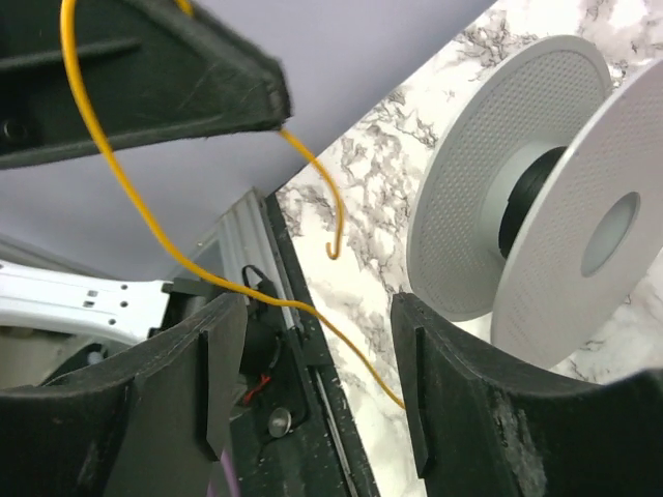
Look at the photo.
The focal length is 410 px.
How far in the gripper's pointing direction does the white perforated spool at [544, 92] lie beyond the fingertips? Approximately 140 mm
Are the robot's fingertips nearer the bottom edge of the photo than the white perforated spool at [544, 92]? Yes
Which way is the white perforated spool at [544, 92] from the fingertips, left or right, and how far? Right by 130 mm
